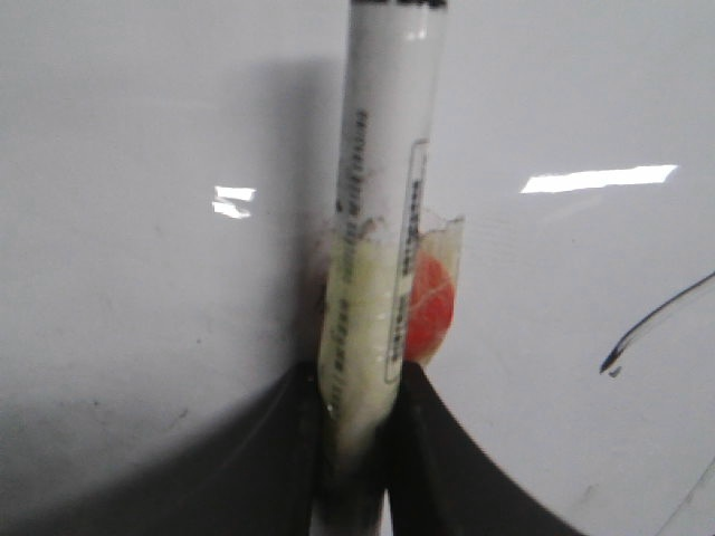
<question>Say which is more distant from the camera: pixel (344, 334) or pixel (674, 172). Reply in plain English.</question>
<answer>Pixel (674, 172) is more distant.</answer>
<question>Report the point-to-point distance between pixel (32, 296) and pixel (76, 94). Reply in plain English.</question>
<answer>The distance is about 0.034 m.</answer>
<question>Which one is closer to the lens, pixel (552, 109) or pixel (76, 94), in this image? Reply in plain English.</question>
<answer>Looks like pixel (76, 94).</answer>
<question>How far away from the viewer does pixel (32, 296) sit? Reply in plain English.</question>
<answer>0.092 m, roughly.</answer>
<question>What's the camera depth reading for pixel (47, 391)? Reply in plain English.</question>
<answer>That's 0.097 m.</answer>
<question>What's the range from the camera to pixel (382, 373)? Reply in plain English.</question>
<answer>Estimated at 0.087 m.</answer>
<question>how far is it pixel (47, 391) to pixel (674, 172)
Reply in plain English.</question>
<answer>About 0.134 m.</answer>
